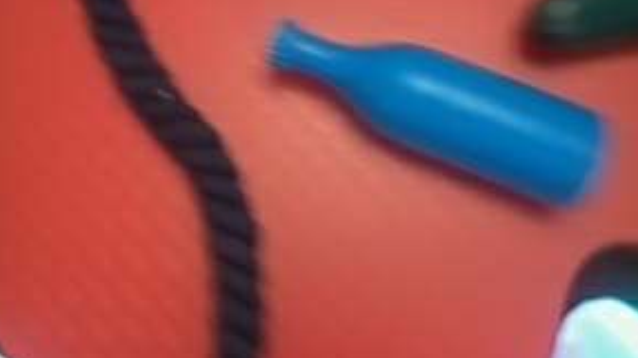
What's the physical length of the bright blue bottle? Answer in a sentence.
A ruler laid along the bright blue bottle would read about 4.3 in.
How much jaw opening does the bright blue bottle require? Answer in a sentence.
A gripper closing on the bright blue bottle needs an opening of about 1.2 in.
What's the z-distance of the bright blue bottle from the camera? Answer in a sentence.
The camera sees the bright blue bottle at a depth of 9.0 in.
